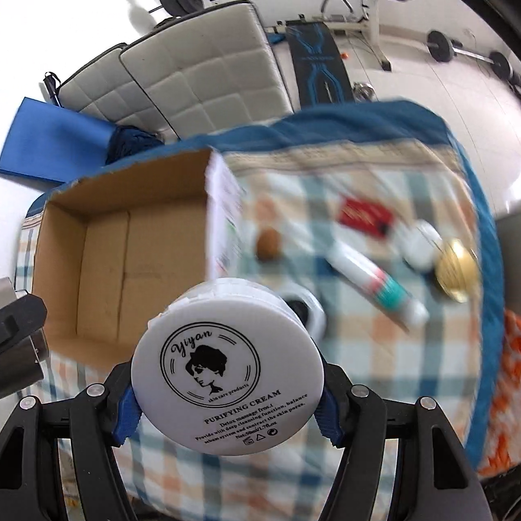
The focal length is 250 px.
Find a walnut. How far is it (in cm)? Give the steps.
Position in the image: (269, 245)
Edges: (255, 245), (281, 245)
Size in the image = 281 - 255 = 26 px
True size: about 3.0 cm
Depth = focal length * true size / size in the image = 250 * 3.0 / 26 = 28.8 cm
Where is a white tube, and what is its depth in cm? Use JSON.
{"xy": [378, 282], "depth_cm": 22.8}
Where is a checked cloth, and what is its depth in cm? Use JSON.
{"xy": [392, 365], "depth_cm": 21.9}
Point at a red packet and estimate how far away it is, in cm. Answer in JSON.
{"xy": [366, 215], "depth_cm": 24.2}
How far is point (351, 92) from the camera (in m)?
0.844
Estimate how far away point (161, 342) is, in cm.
8.0
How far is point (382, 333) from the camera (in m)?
0.230
